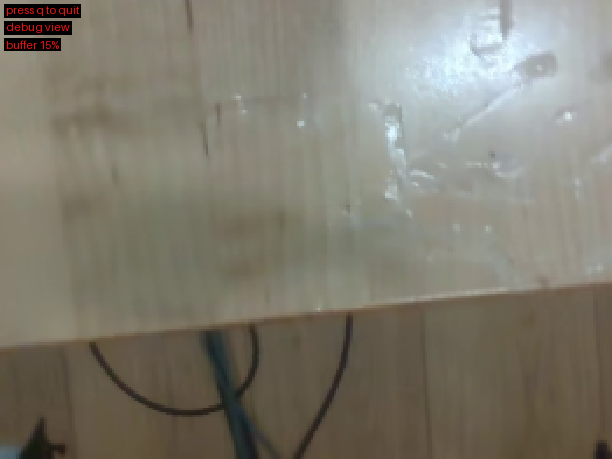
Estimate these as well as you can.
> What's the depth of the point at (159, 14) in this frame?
27.5 cm
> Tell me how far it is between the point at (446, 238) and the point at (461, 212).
0.9 cm
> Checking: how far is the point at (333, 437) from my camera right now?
99.1 cm
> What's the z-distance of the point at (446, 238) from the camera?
28.7 cm
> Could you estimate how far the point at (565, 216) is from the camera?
28.8 cm
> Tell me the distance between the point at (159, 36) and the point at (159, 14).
0.6 cm
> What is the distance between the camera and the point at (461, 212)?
28.6 cm
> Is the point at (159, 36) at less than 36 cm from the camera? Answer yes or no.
yes
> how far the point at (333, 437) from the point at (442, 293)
73.0 cm
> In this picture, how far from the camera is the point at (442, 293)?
28.8 cm
